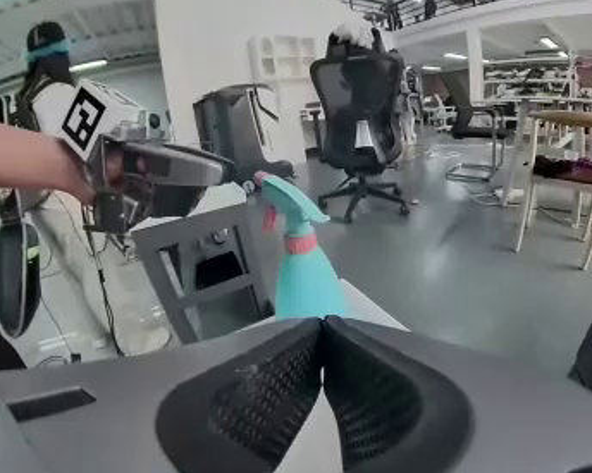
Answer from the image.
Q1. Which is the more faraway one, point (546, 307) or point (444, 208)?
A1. Point (444, 208), by depth.

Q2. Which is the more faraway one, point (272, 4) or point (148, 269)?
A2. Point (272, 4), by depth.

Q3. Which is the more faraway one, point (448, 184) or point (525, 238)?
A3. Point (448, 184), by depth.

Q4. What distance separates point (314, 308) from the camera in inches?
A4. Somewhere near 10.7 inches.

